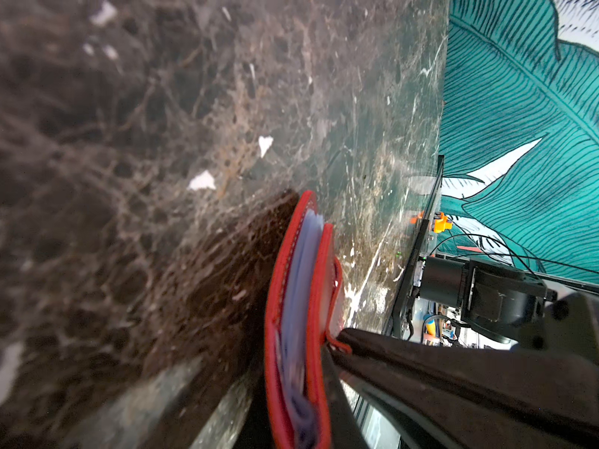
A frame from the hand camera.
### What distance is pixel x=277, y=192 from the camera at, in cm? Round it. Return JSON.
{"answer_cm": 10}

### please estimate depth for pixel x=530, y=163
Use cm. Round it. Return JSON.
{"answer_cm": 50}

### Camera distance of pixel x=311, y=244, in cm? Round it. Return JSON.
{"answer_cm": 10}

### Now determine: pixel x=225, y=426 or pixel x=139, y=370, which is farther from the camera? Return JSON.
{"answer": "pixel x=225, y=426"}

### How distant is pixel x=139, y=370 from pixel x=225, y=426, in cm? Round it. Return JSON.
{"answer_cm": 5}

